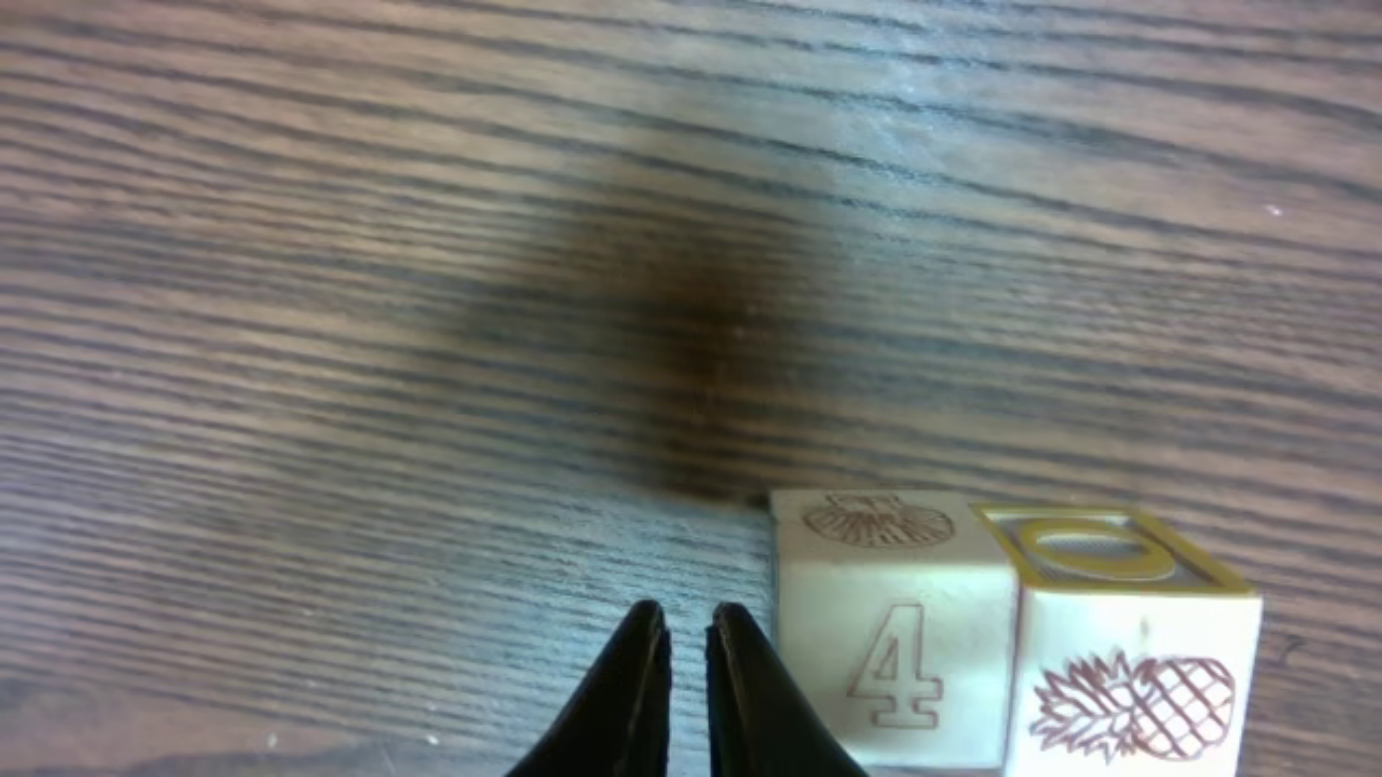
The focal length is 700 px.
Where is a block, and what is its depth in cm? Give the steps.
Location: (895, 568)
Opposite edges: (776, 629), (1013, 629)
Size in the image = 1013 - 776 = 237 px
Physical size: about 2.9 cm
Distance = focal length * physical size / size in the image = 700 * 2.9 / 237 = 8.6 cm
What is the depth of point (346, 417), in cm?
12.2
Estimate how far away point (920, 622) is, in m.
0.087
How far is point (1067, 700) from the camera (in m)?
0.087
